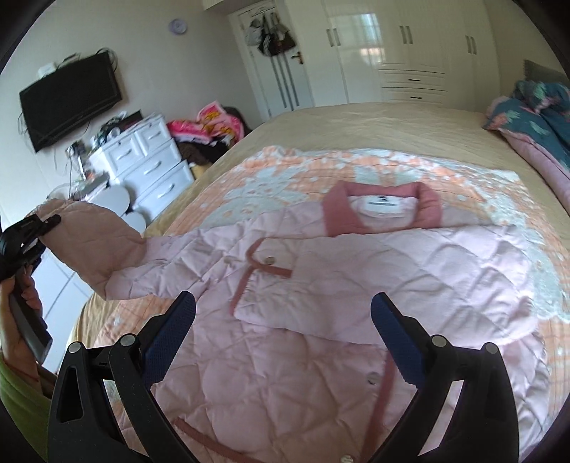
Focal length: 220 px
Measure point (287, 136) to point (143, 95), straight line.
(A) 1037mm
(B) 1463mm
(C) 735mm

B

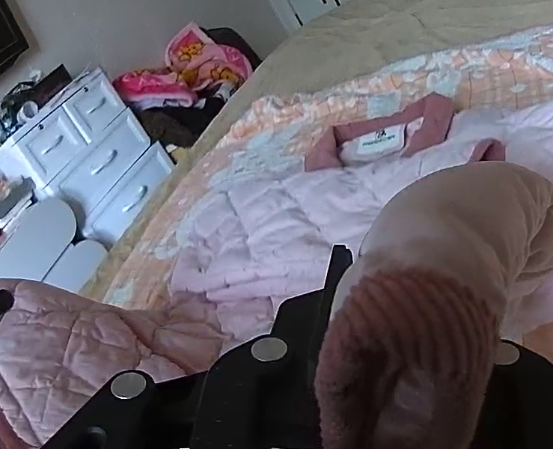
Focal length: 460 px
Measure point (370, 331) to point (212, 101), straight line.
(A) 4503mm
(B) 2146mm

B

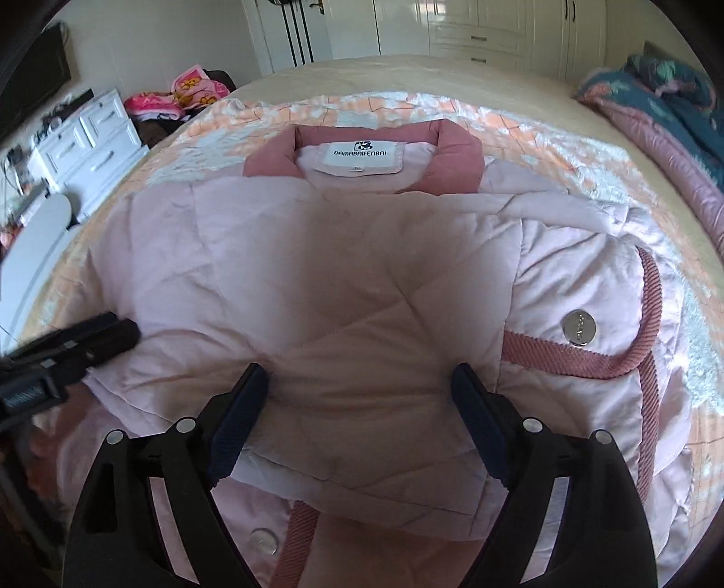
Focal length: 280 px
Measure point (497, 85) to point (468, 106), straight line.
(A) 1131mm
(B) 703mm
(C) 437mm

C

